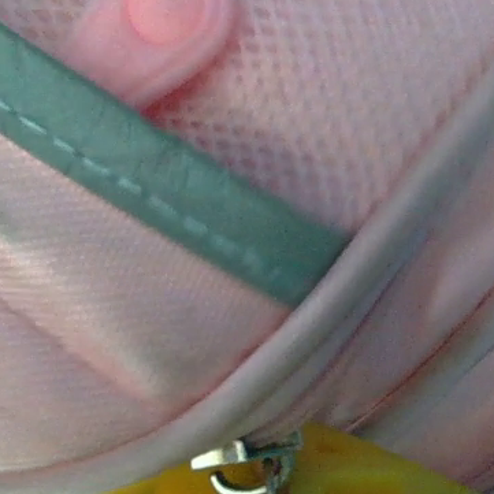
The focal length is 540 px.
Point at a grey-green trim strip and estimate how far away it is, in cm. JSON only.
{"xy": [19, 91], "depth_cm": 6.6}
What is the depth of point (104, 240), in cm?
7.0
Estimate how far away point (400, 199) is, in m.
0.072
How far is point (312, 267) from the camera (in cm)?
7.2
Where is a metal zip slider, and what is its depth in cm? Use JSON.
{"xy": [275, 456], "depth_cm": 7.4}
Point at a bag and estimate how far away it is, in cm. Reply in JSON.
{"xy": [397, 210], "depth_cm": 7.2}
